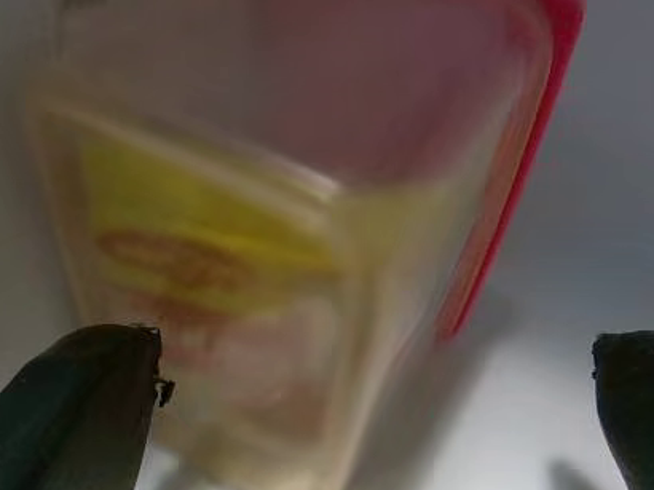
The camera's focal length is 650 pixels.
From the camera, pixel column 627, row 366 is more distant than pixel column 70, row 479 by 0.023 m.
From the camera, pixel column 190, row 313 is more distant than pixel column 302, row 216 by 0.028 m.
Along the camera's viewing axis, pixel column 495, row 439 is 0.139 m out.
